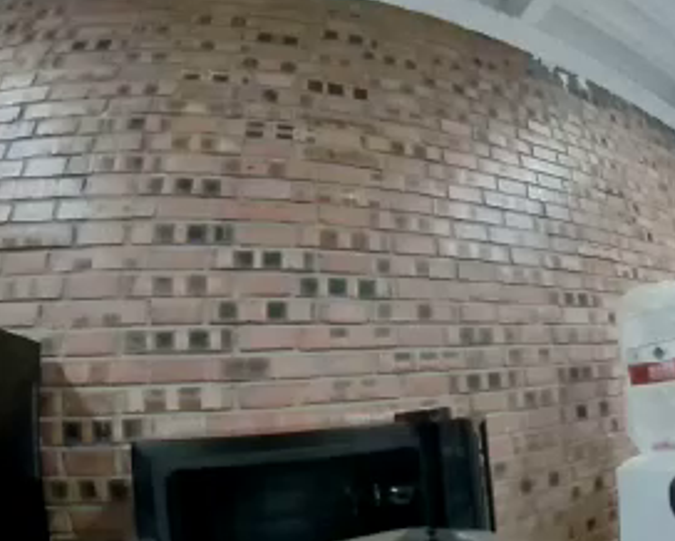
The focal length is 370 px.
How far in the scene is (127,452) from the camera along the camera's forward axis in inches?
25.46

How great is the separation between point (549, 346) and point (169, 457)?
92.5 cm

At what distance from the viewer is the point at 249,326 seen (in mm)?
775

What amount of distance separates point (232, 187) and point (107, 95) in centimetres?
43.4

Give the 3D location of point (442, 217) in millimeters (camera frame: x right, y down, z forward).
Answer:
(269, -145, 958)

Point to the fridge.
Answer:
(301,497)

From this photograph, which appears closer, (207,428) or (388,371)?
(207,428)

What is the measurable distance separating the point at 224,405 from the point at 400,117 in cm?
86.8

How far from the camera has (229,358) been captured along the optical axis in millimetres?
746

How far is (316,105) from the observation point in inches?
39.38

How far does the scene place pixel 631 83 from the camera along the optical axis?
4.912ft

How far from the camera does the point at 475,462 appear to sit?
0.36 meters

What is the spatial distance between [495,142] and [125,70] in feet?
3.45

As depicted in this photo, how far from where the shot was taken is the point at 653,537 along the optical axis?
1.631ft

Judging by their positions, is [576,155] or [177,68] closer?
[177,68]

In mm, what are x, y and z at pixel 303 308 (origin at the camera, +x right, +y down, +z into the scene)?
(-73, 81, 808)

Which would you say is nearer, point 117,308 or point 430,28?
point 117,308

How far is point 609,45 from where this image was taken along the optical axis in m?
1.56
